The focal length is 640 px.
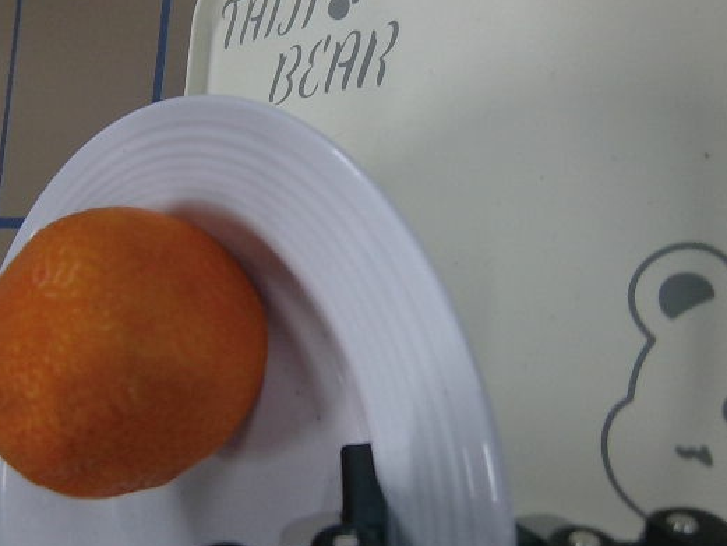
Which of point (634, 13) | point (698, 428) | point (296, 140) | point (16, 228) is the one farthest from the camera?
point (16, 228)

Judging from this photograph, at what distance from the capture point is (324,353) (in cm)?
17.0

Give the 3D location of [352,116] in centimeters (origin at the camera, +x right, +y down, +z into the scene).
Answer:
(-0.5, -7.5, 30.6)

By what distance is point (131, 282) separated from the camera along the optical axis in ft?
0.519

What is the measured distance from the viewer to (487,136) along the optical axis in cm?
26.1

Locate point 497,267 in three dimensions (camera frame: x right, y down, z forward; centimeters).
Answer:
(5.2, -0.2, 25.5)

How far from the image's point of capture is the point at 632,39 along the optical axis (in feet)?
0.750

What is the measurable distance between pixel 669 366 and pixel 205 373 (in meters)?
0.149

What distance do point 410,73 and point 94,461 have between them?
20.7 centimetres

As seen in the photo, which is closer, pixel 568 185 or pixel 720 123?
pixel 720 123

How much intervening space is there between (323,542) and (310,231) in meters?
0.065

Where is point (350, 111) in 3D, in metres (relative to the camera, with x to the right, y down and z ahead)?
(-0.006, -0.078, 0.307)

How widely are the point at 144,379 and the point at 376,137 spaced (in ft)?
0.579

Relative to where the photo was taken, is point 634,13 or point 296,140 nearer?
point 296,140

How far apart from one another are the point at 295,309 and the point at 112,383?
4.9cm

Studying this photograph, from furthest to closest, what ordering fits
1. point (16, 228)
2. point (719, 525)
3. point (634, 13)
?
point (16, 228)
point (634, 13)
point (719, 525)

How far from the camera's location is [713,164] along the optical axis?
21.1 centimetres

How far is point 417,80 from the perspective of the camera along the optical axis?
28.4 cm

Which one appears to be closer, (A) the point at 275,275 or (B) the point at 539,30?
(A) the point at 275,275

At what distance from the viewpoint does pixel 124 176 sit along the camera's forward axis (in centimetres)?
18.8

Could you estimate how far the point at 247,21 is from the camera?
361mm

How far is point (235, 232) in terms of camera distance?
16.8 centimetres

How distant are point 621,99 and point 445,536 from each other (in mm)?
173
